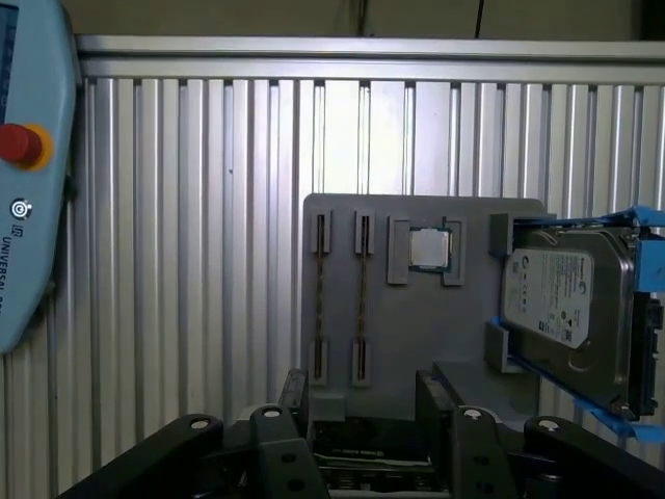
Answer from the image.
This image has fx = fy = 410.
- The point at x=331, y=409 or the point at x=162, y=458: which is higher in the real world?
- The point at x=162, y=458
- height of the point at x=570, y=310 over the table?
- 107 millimeters
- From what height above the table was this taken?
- 359 millimeters
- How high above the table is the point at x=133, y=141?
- 0 millimeters
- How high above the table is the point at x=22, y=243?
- 37 millimeters
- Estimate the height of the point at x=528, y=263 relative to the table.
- 55 millimeters
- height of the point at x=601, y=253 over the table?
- 132 millimeters
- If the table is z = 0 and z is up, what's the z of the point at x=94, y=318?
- 0 millimeters
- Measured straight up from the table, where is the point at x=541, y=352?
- 78 millimeters
